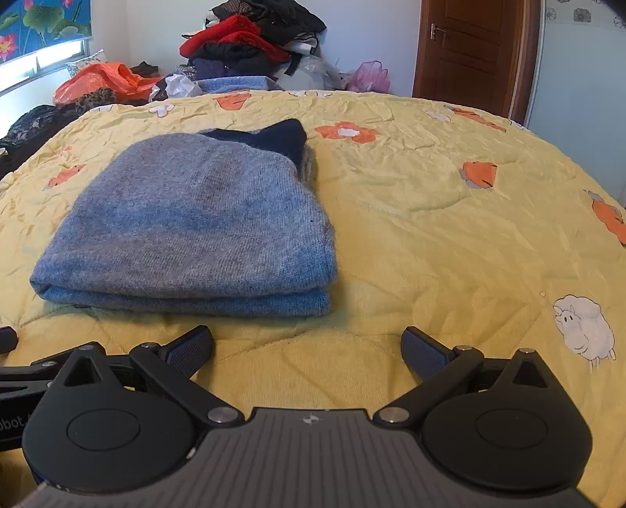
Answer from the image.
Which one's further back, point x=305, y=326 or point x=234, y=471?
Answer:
point x=305, y=326
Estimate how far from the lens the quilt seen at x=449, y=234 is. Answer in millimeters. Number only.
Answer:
215
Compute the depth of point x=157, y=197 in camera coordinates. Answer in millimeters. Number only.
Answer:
182
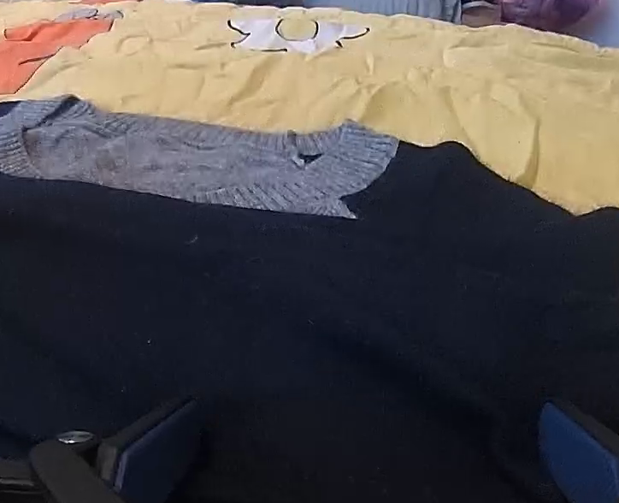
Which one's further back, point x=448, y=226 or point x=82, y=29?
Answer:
point x=82, y=29
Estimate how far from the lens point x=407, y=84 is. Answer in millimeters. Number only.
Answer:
349
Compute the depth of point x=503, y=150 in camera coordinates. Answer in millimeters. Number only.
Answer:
296
